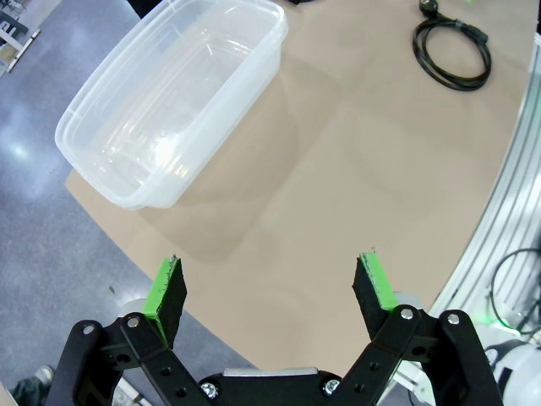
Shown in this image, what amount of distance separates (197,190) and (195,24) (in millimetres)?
294

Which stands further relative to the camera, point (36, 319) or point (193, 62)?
point (36, 319)

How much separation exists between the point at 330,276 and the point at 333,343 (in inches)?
3.60

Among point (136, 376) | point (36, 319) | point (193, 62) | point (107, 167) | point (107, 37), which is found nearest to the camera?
point (107, 167)

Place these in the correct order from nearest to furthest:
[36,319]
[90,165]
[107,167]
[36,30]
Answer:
[90,165] < [107,167] < [36,319] < [36,30]

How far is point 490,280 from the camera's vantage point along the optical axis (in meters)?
0.48

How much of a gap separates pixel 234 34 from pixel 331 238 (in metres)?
0.36

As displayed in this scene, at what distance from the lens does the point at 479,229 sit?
0.50 metres

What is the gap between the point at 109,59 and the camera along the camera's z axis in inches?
14.73

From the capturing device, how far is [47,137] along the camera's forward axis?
1.61m

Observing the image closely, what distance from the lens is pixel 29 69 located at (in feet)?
5.99

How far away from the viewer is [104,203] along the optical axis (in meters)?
0.45

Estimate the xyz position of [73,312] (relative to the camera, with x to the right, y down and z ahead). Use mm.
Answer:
(-1065, 568, 1357)

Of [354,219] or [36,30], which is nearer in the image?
[354,219]

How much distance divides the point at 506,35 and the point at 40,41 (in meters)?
3.16

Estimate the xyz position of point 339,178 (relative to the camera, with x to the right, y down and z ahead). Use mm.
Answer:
(95, -41, 412)

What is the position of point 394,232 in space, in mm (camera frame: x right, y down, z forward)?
(167, 33, 389)

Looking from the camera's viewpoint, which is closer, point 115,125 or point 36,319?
point 115,125

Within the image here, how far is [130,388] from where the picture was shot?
1196mm

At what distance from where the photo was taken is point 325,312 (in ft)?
1.25

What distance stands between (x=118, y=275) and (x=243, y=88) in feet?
4.30

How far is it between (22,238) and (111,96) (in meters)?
1.75

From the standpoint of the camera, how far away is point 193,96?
1.481ft
